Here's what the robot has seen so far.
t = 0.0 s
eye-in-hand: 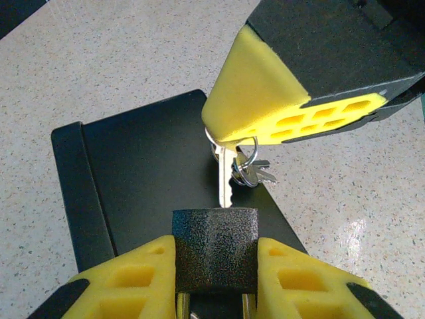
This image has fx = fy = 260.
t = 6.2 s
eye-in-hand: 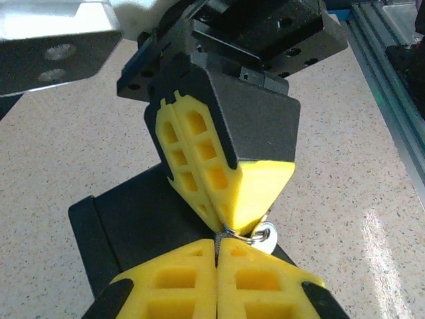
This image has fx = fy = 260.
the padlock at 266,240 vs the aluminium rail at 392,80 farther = The aluminium rail
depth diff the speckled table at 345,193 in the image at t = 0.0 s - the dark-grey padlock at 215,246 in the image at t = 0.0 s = 22.8cm
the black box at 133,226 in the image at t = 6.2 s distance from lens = 13.5cm
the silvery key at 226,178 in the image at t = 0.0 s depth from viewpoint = 10.6cm
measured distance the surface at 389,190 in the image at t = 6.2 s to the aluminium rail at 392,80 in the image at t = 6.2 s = 23.9cm
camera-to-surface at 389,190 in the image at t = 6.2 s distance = 32.2cm
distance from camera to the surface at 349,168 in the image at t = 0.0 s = 33.1cm
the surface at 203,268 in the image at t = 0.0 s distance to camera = 8.3cm
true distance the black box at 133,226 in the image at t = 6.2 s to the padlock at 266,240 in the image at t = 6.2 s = 6.8cm
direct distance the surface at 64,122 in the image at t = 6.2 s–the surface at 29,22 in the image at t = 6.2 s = 48.2cm
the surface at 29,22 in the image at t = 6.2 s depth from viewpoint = 6.6cm
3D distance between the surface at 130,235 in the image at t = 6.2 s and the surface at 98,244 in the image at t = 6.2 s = 1.9cm
